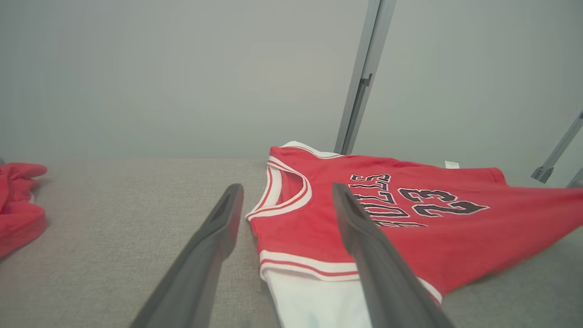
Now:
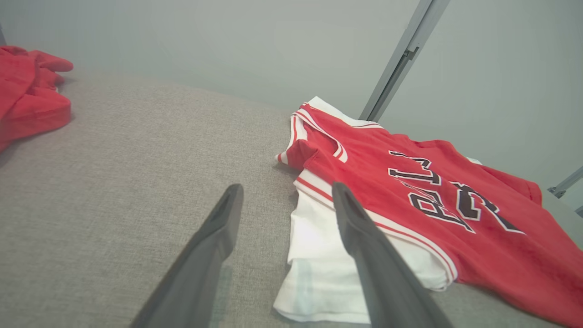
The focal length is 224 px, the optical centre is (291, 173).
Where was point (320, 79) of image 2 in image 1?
[289, 120]
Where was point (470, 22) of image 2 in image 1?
[413, 42]
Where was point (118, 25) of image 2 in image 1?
[91, 111]
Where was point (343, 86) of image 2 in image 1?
[312, 121]
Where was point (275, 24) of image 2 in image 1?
[236, 82]
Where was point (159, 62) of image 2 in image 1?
[135, 136]
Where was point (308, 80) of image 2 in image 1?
[279, 124]
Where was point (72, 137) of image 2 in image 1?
[48, 245]
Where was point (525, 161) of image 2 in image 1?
[504, 150]
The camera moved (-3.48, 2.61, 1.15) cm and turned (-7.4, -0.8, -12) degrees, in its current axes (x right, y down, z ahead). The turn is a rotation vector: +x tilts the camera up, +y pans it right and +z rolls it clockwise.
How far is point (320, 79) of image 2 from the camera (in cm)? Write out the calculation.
Match in image 1: (289, 120)
Lens distortion: small
With the camera's turn undone = (289, 120) rotated by (7.4, 0.8, 12) degrees = (307, 90)
Shift in x = 307 - 320 = -13 px
Pixels from centre = 307 - 291 = 16 px
Depth = (focal length × move right - pixels from centre × move ahead) / shift = (224 × (-3.48) - 16 × 1.15) / (-13) = (-779.52 - 18.4) / (-13) = -797.92 / (-13) = 61.4 cm
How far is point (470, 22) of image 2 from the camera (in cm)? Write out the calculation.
Match in image 1: (413, 42)
Lens distortion: too large to triangulate
Depth ≈ 53.8 cm
